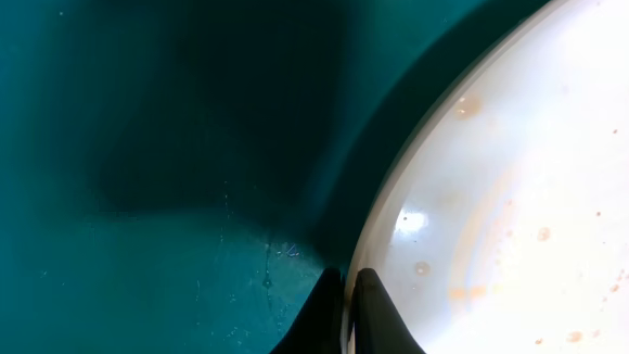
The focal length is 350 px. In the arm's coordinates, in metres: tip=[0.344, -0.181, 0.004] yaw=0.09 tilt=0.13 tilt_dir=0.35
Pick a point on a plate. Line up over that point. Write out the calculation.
Plate: pixel (542, 181)
Where the gripper would land: (341, 264)
Error right in the image ≈ 0.059 m
Error up in the image ≈ 0.023 m
Image right, in the arm's axes = (cos(yaw), sin(yaw)) = (cos(0.09), sin(0.09)) = (0.996, 0.090)
Image up, in the arm's axes = (-sin(yaw), cos(yaw)) = (-0.090, 0.996)
Move = error right * image right + error up * image up = 0.059 * (0.996, 0.090) + 0.023 * (-0.090, 0.996) = (0.057, 0.028) m
New position = tip + move = (0.344, -0.181) + (0.057, 0.028) = (0.401, -0.153) m
Distance to move = sqrt(0.057^2 + 0.028^2) = 0.064 m
Already lined up (within 0.02 m)? 0.064 >= 0.02, so no
